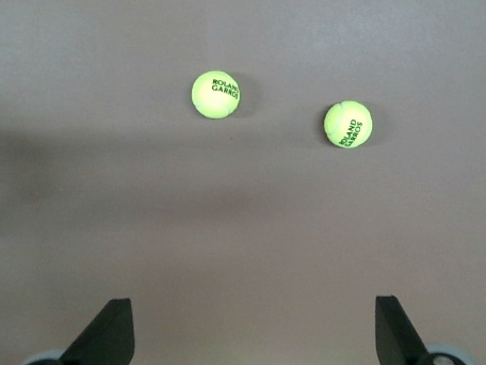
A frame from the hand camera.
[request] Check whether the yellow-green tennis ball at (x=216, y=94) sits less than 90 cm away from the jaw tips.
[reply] yes
